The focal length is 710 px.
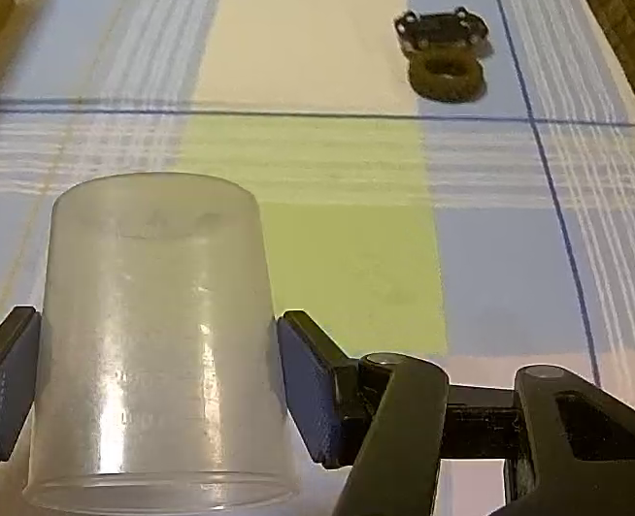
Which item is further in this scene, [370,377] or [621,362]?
[621,362]

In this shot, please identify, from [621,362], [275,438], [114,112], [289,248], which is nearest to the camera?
[275,438]

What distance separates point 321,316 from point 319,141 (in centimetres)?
12.8

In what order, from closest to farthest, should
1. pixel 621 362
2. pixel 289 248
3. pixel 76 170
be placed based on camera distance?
pixel 621 362 → pixel 289 248 → pixel 76 170

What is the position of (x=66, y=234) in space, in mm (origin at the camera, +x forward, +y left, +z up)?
(140, 50, 4)

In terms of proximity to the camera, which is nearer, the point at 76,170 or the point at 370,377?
the point at 370,377

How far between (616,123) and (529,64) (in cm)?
7.9

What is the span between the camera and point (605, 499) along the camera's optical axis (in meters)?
0.07

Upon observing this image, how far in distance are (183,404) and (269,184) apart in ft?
0.99

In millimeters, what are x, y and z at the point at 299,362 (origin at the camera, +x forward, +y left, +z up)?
(125, 3, -18)

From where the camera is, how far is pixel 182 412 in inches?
4.80

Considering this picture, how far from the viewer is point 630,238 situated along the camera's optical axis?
39.5 centimetres

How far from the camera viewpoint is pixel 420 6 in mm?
535

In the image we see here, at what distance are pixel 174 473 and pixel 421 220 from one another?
0.992ft

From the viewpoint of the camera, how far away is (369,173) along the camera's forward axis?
1.391ft

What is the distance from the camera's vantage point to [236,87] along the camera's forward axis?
470 millimetres

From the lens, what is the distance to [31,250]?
0.38 m

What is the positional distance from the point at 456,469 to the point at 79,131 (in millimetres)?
307

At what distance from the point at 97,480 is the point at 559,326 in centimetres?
29.3

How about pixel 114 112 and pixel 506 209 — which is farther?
pixel 114 112

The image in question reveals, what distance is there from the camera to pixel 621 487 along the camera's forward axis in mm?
69

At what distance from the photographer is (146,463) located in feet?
0.38

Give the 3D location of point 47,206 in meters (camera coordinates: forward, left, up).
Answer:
(0.400, 0.156, 0.029)
